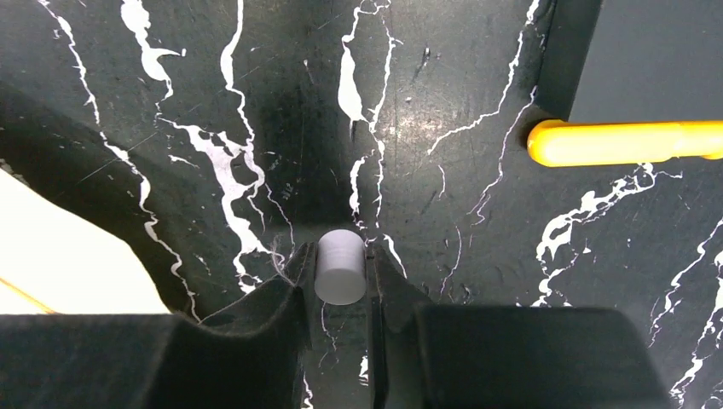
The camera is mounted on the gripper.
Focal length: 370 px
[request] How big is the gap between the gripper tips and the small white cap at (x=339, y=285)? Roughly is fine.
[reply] 0.02 meters
